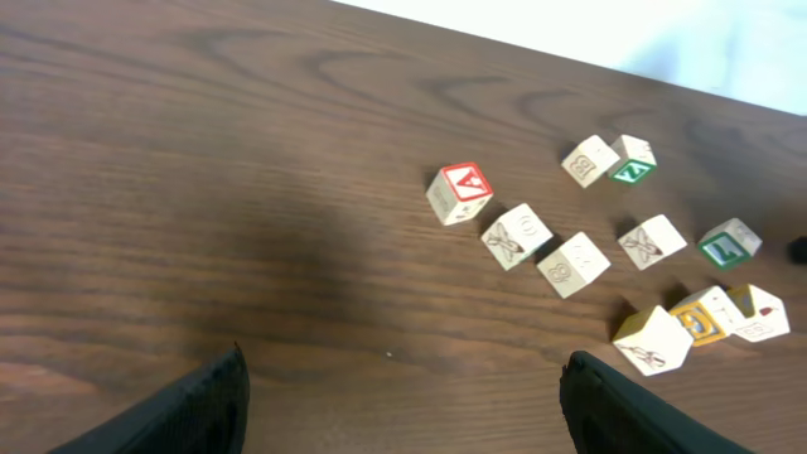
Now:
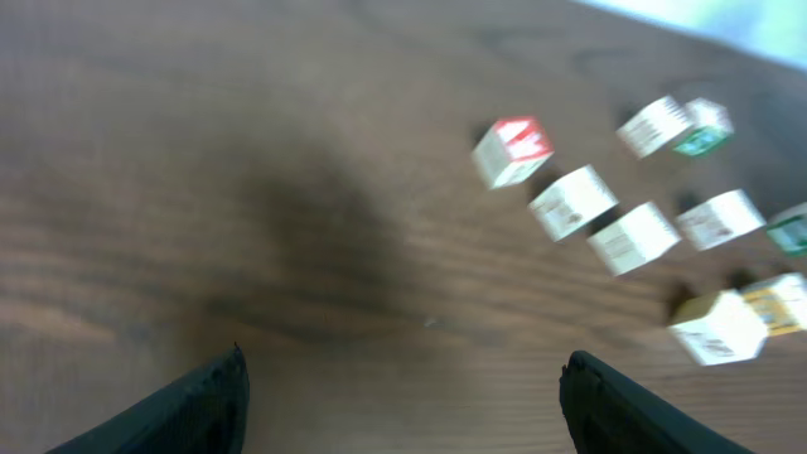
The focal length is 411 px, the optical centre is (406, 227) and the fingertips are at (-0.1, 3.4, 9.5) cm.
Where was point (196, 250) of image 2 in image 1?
[170, 302]
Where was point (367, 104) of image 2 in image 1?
[326, 157]
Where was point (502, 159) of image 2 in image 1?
[450, 201]
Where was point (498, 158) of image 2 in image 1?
[446, 200]
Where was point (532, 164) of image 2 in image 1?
[477, 204]
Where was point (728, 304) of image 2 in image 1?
[659, 318]
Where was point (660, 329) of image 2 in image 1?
[605, 345]
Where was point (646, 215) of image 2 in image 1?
[582, 242]
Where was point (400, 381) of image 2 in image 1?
[364, 412]
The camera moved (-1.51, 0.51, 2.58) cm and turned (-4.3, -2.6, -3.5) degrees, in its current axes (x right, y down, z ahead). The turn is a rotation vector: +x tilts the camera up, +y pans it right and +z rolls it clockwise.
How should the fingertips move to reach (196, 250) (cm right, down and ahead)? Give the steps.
Match in image 1: (170, 302)
Lens distortion: small
Corrected for the turn = (170, 302) rotated by (4.3, 2.6, 3.5) degrees = (193, 256)
Parallax in y = 256 - 250 = 6 px, too small to triangulate
Estimated depth ~ 19.3 cm
Right of the camera = (x - centre x) * depth / focal length = (196 - 406) * 19.3 / 411 = -9.9 cm
Down from the camera = (y - centre y) * depth / focal length = (250 - 227) * 19.3 / 411 = 1.1 cm
Offset = (right, down, depth) - fingertips = (-9.9, 1.1, 19.3) - (-0.1, 3.4, 9.5) = (-9.8, -2.3, 9.8) cm
Between the fingers? no
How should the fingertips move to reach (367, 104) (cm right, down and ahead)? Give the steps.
Match in image 1: (326, 157)
Lens distortion: small
Corrected for the turn = (326, 157) rotated by (4.3, 2.6, 3.5) degrees = (349, 121)
Parallax in x = 349 - 367 = -18 px
Pixels from centre = 349 - 406 = -57 px
Depth = (focal length * move right - pixels from centre * move ahead) / parallax = (411 * (-1.51) - (-57) * 2.58) / (-18) = (-620.61 - (-147.06)) / (-18) = -473.55 / (-18) = 26.3 cm
Right of the camera = (x - centre x) * depth / focal length = (367 - 406) * 26.3 / 411 = -2.5 cm
Down from the camera = (y - centre y) * depth / focal length = (104 - 227) * 26.3 / 411 = -7.9 cm
Offset = (right, down, depth) - fingertips = (-2.5, -7.9, 26.3) - (-0.1, 3.4, 9.5) = (-2.4, -11.3, 16.8) cm
Between the fingers? no
